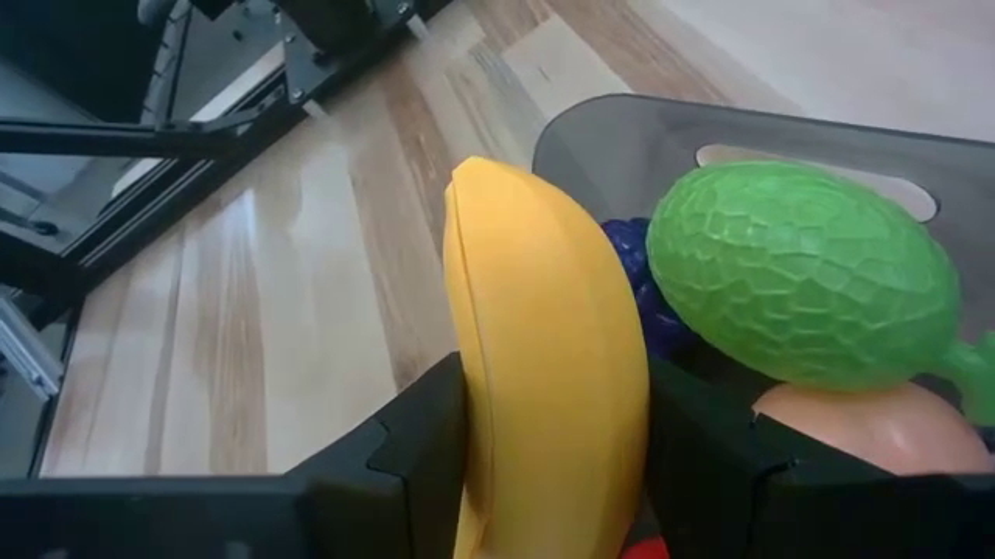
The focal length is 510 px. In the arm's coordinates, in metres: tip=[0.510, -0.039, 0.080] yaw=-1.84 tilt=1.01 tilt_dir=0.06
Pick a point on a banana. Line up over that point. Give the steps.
Banana: at (543, 357)
Going straight down, the gripper lands at: (548, 366)
Error right in the picture ≈ 0.009 m
Error up in the picture ≈ -0.010 m
Picture right, in the arm's axes = (cos(yaw), sin(yaw)) = (cos(-1.84), sin(-1.84)) = (-0.266, -0.964)
Picture up, in the arm's axes = (-sin(yaw), cos(yaw)) = (0.964, -0.266)
Move = error right × picture right + error up × picture up = 0.009 × (-0.266, -0.964) + (-0.010) × (0.964, -0.266) = (-0.012, -0.006) m
Target = tip + move = (0.510, -0.039) + (-0.012, -0.006) = (0.498, -0.045) m
Length of the move = √((-0.012)² + (-0.006)²) = 0.013 m
Already lined up (within 0.02 m)? 0.013 < 0.02, so yes
